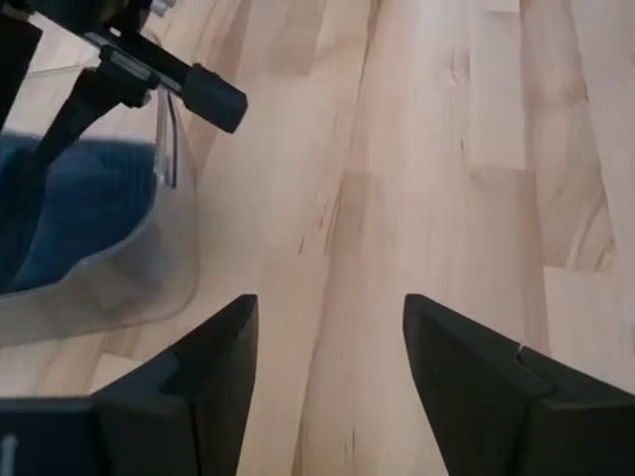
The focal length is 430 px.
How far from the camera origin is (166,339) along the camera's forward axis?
274mm

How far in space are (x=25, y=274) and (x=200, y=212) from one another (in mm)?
123

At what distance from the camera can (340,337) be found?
0.888ft

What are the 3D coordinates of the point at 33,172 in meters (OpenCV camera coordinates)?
(-0.153, -0.035, 0.221)

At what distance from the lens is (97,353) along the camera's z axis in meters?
0.270

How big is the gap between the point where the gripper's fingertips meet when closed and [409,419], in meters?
0.167

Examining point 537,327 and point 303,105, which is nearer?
point 537,327

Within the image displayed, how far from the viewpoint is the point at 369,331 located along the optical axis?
0.272 m

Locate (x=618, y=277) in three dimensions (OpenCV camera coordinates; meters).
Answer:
(0.194, 0.025, 0.285)

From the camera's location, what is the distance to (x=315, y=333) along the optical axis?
272mm

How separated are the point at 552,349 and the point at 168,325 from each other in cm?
24.1

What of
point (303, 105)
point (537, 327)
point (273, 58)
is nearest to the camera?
point (537, 327)

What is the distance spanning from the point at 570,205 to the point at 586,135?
0.235 feet

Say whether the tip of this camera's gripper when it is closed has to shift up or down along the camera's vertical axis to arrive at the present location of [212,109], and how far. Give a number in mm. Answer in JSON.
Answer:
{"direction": "up", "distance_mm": 83}

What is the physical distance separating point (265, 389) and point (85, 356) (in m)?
0.121

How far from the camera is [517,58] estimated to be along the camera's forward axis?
39.0 cm

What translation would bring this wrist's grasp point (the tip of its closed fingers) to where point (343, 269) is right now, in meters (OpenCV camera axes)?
(0.013, 0.001, 0.184)

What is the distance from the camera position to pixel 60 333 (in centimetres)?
27.3

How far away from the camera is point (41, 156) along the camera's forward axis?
0.707 feet

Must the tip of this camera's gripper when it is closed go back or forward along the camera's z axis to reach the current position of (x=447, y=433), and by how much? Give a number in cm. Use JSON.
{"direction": "back", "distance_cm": 2.6}

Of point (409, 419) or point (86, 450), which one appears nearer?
point (86, 450)

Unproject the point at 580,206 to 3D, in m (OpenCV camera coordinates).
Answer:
(0.186, -0.022, 0.312)

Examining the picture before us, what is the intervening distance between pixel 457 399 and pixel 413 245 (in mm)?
227

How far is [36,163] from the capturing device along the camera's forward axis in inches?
8.54

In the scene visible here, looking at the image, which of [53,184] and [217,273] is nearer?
[53,184]

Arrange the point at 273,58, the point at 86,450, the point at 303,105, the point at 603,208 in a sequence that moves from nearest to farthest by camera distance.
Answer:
the point at 86,450
the point at 603,208
the point at 303,105
the point at 273,58

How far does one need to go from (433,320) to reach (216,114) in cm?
16.2
